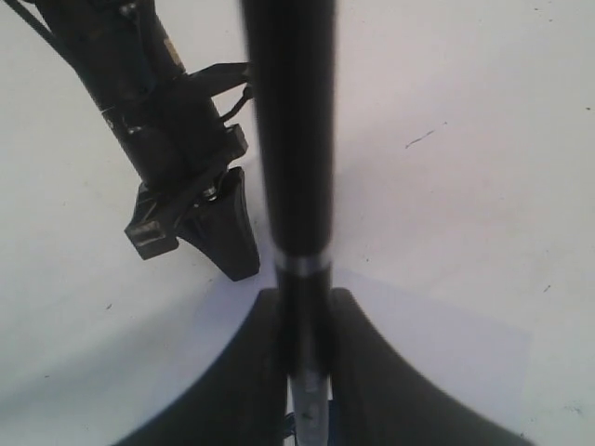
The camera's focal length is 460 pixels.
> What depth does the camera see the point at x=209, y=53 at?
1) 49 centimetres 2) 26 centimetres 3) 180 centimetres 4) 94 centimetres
1)
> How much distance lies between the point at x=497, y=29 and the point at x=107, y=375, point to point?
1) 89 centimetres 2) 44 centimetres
2)
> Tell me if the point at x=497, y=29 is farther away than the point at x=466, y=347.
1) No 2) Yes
2)
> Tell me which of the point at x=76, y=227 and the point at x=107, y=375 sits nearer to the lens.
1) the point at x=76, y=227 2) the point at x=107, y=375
2)
